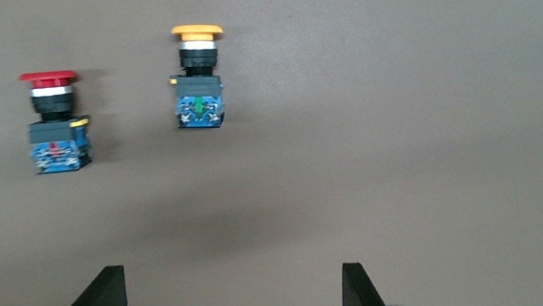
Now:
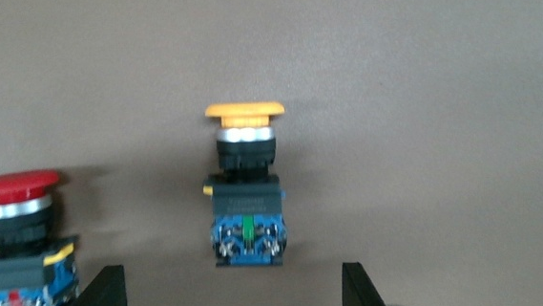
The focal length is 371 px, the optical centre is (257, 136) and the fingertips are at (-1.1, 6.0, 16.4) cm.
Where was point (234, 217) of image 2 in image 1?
[189, 97]
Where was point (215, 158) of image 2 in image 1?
[178, 60]
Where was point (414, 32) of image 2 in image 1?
out of view
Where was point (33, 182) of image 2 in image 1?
[60, 75]
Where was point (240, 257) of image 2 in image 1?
[194, 123]
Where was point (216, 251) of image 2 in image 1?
[178, 119]
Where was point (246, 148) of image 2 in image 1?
[197, 54]
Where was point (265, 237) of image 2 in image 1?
[209, 110]
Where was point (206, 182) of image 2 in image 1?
[172, 76]
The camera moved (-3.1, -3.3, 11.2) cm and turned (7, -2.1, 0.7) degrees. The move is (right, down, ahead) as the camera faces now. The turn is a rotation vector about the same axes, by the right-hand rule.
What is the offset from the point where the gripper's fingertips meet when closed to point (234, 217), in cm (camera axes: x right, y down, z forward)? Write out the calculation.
In image 1: (189, 97)
Lens distortion: small
With the camera's turn undone = (189, 97) rotated by (-7, 2.1, -0.7) degrees = (203, 143)
Shift in y = 143 - 217 = -74 px
Pixels from centre = 143 - 136 = 7 px
Depth = (focal length * move down - pixels from centre * move ahead) / shift = (371 * (-3.3) - 7 * 11.2) / (-74) = (-1224.3 - 78.4) / (-74) = -1302.7 / (-74) = 17.6 cm
Right of the camera = (x - centre x) * depth / focal length = (234 - 257) * 17.6 / 371 = -1.1 cm
Down from the camera = (y - centre y) * depth / focal length = (217 - 136) * 17.6 / 371 = 3.8 cm
From the fingertips = (right, down, depth) - fingertips = (-1.1, 3.8, 17.6) - (-1.1, 6.0, 16.4) = (0.0, -2.2, 1.2) cm
If I closed now, would that point be between the fingertips? no
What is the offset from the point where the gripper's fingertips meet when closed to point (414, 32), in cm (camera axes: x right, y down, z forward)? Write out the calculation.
In image 1: out of view, so can't triangulate
Depth ≈ 20.4 cm
Right of the camera = (x - centre x) * depth / focal length = (414 - 257) * 20.4 / 371 = 8.6 cm
Down from the camera = (y - centre y) * depth / focal length = (32 - 136) * 20.4 / 371 = -5.7 cm
From the fingertips = (right, down, depth) - fingertips = (8.6, -5.7, 20.4) - (-1.1, 6.0, 16.4) = (9.7, -11.7, 4.0) cm
If I closed now, would that point be between the fingertips? no
